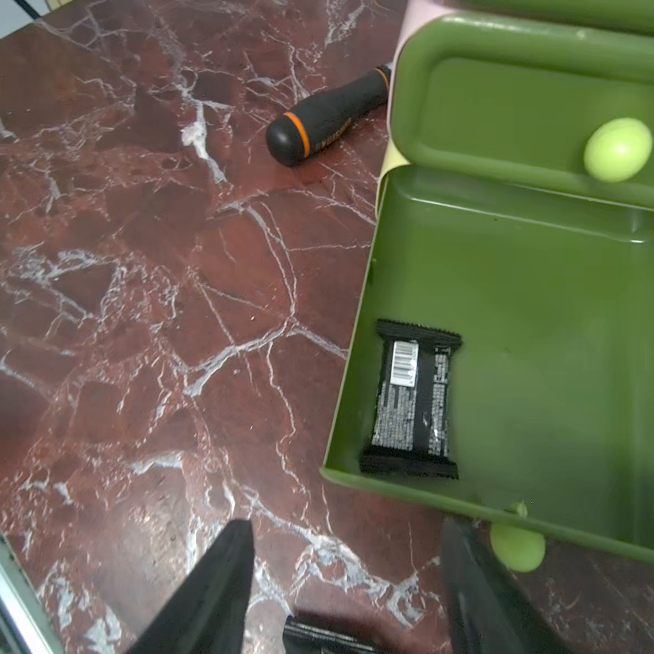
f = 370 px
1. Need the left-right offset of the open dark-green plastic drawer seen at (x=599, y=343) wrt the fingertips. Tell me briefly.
Something like 16.6 centimetres to the right.
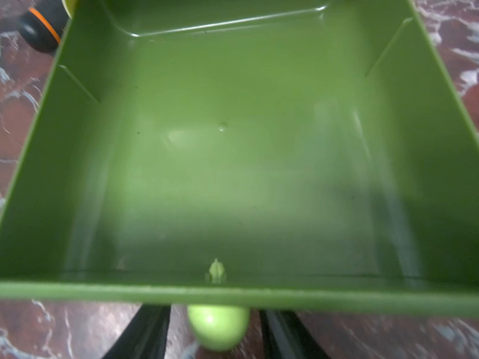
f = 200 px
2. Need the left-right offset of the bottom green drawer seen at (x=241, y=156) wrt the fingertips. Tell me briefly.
Something like 1.7 centimetres to the right.
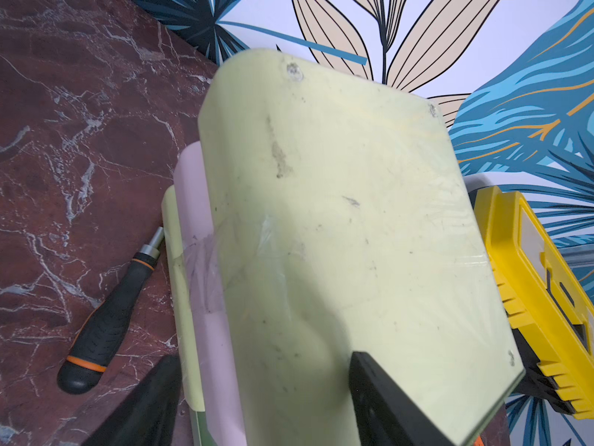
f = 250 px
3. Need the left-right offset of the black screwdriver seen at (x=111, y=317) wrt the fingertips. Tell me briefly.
Something like 13.8 centimetres to the left.
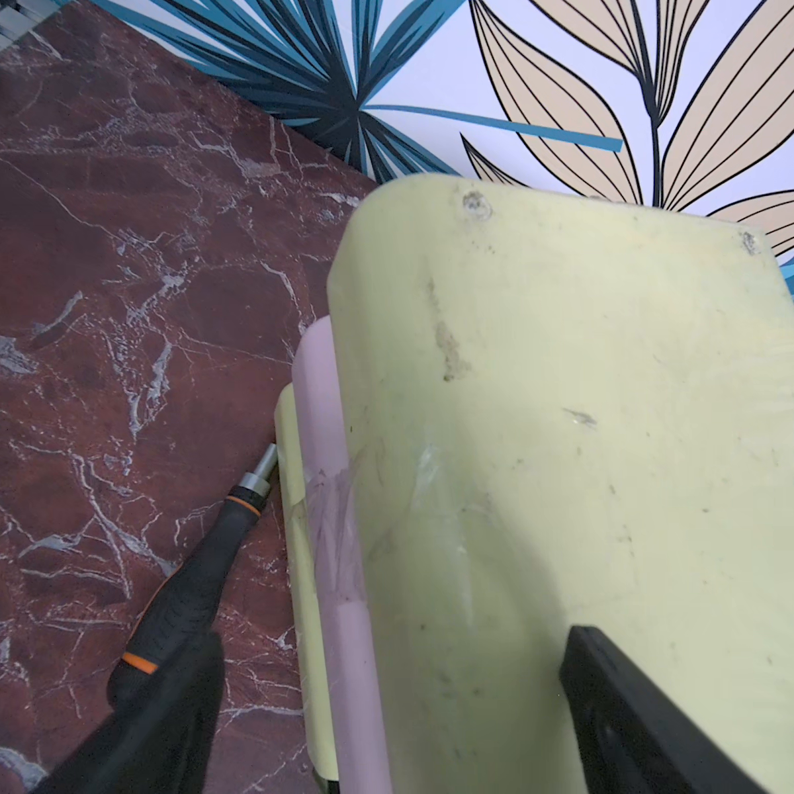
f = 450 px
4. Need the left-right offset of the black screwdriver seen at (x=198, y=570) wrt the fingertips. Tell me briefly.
Something like 11.1 centimetres to the left.
